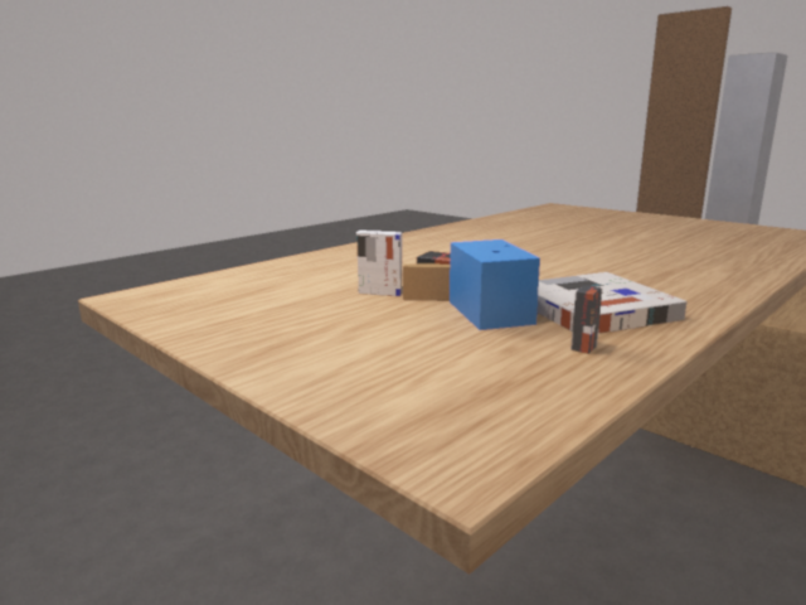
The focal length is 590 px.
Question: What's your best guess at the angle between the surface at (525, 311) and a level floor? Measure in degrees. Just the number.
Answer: 90

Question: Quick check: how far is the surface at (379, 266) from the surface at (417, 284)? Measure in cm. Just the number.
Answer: 5.3

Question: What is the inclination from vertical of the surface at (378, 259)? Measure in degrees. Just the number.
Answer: 0

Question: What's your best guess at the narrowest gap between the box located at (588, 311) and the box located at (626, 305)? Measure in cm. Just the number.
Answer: 1.8

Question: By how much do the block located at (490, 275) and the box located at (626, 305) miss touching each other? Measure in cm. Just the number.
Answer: 1.3

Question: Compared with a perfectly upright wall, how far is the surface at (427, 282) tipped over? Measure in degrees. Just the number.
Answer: 0

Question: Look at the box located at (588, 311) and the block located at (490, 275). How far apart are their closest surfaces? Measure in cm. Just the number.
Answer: 6.1

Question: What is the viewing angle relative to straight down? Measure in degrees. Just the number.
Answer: 72

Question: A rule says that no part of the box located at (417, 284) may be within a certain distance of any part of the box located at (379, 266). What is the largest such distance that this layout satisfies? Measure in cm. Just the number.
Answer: 0.5

